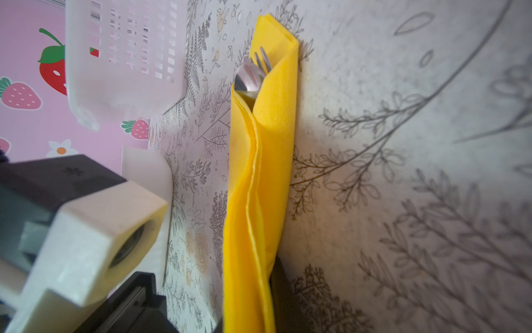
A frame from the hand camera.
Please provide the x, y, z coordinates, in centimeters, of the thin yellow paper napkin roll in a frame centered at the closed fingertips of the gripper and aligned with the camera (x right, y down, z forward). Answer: (0.0, -6.0, -0.8)
